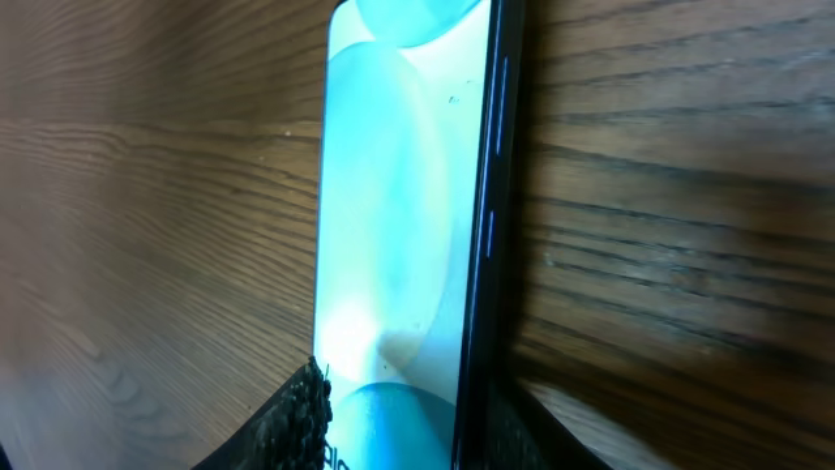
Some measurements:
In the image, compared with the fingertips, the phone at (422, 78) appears higher.
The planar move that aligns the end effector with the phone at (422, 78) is 0.1 in right and 2.5 in up.
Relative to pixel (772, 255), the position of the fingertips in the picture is lower.
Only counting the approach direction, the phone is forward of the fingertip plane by 1.2 in.
